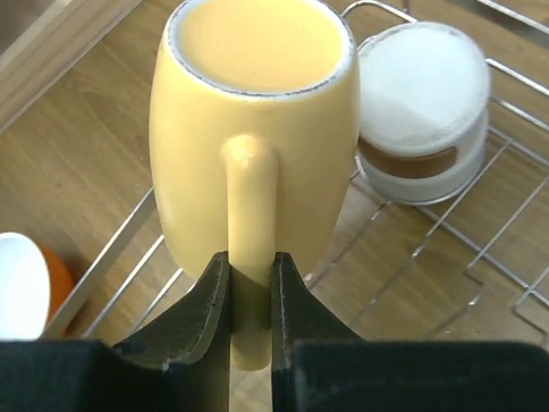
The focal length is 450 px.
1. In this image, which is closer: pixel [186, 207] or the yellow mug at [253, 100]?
The yellow mug at [253, 100] is the nearer one.
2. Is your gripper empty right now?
No, it isn't.
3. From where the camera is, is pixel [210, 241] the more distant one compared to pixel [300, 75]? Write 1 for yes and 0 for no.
1
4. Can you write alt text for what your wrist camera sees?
A dark gripper holds a yellow mug by its handle above a metal wire rack.
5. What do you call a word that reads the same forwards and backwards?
It's called a palindrome, like 'level'.
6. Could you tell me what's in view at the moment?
I see an upside-down yellow mug between my gripper's fingers, with a wire rack, a white item on the rack, an orange and white object at the left, and a wooden surface below.
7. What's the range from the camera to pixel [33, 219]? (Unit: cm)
That's 45.0 centimeters.
